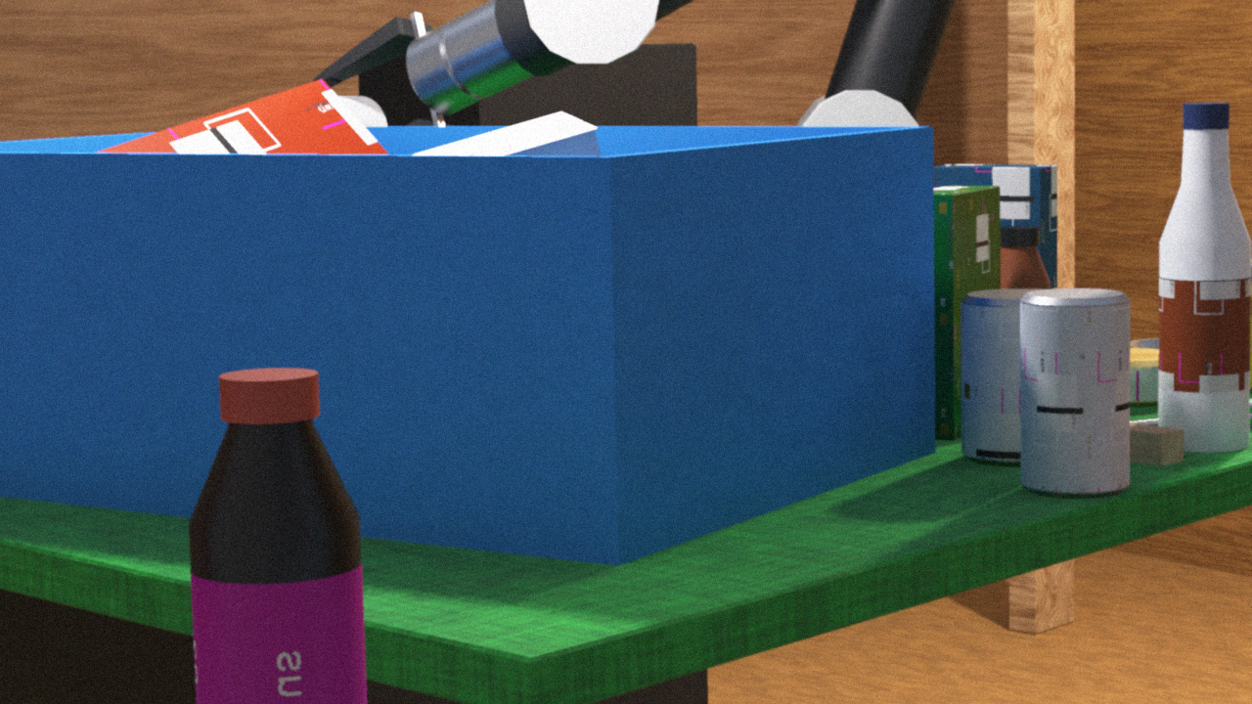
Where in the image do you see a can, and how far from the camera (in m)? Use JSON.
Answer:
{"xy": [1075, 392], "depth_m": 1.471}

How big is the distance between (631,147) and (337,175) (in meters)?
0.394

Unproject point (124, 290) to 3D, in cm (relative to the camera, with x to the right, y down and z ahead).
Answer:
(-30.5, -3.7, 149.3)

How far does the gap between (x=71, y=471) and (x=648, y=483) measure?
407 millimetres

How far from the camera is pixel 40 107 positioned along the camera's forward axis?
13.960ft

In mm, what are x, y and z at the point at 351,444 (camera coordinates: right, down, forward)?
(-158, 53, 1412)

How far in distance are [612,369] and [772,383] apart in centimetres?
17.6

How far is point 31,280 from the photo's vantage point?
1534 mm

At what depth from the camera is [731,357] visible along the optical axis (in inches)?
55.74

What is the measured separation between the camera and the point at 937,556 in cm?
135.2

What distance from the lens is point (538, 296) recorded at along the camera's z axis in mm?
1331

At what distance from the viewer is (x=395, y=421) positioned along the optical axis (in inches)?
54.86

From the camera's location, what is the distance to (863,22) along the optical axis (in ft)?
6.742

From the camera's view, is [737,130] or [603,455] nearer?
[603,455]

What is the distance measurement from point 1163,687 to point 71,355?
3.384 m

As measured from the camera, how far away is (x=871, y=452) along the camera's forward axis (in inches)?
62.03

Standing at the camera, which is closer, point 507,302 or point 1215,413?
point 507,302

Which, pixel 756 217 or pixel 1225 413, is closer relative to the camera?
pixel 756 217
